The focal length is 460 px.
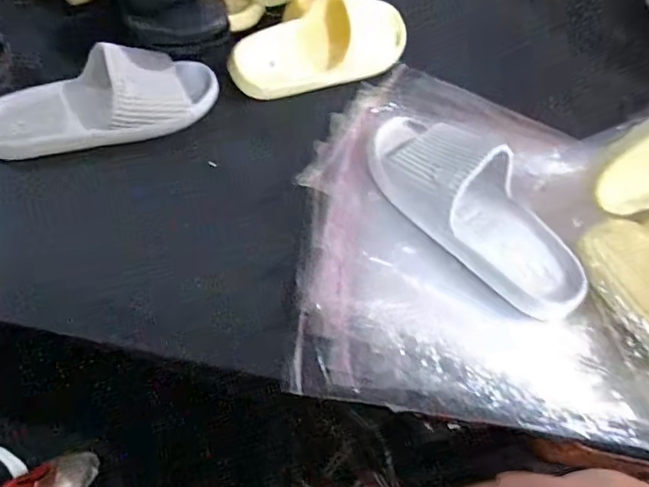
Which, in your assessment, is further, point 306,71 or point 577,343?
point 306,71

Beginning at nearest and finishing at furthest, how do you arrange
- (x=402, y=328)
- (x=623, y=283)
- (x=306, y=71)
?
(x=402, y=328), (x=623, y=283), (x=306, y=71)

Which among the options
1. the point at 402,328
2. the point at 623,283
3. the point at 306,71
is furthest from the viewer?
the point at 306,71

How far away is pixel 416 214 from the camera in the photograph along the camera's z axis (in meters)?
0.476

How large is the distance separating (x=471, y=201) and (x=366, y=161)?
11.7 centimetres

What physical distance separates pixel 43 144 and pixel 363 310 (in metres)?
0.388

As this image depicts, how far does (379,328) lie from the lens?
15.96 inches

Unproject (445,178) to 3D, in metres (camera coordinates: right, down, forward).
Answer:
(0.116, -0.063, 0.462)

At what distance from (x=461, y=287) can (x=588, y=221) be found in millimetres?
158

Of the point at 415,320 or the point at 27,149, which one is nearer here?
the point at 415,320

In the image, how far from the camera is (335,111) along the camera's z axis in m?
0.565

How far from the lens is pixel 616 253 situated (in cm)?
47.3

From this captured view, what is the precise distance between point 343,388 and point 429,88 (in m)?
0.422

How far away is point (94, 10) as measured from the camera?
583mm

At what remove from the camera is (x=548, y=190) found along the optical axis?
51.4 cm

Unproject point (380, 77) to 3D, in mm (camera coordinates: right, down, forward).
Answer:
(73, -221, 623)

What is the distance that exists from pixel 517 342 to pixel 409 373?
113 millimetres

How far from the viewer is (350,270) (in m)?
0.423

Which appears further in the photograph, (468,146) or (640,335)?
(468,146)

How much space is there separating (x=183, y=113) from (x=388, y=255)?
0.930 feet

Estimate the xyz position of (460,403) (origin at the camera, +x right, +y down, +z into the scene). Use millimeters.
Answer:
(114, 135, 402)

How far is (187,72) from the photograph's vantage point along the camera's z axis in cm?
53.6

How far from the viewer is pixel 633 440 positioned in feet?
1.308
